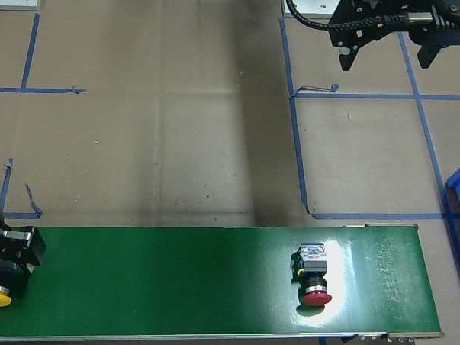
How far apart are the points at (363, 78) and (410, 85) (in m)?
0.087
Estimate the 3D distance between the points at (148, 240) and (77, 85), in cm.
35.8
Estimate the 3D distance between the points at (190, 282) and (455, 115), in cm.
59.7
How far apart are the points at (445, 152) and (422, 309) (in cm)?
32.3
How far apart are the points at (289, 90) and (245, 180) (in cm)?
20.4
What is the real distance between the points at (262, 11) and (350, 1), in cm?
58.7
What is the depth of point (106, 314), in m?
0.709
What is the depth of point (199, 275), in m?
0.744
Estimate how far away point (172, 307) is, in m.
0.719
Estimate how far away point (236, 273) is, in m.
0.746
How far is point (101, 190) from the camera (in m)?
0.873
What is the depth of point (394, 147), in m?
0.940
